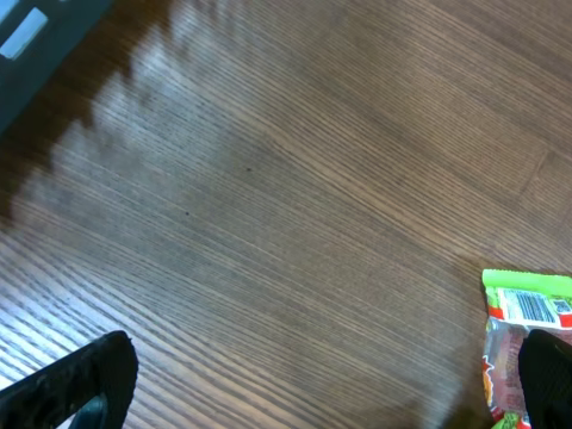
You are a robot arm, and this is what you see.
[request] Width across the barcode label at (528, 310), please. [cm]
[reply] 2.0 cm
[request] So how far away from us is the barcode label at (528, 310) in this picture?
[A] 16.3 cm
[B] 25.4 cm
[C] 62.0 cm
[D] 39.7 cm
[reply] B
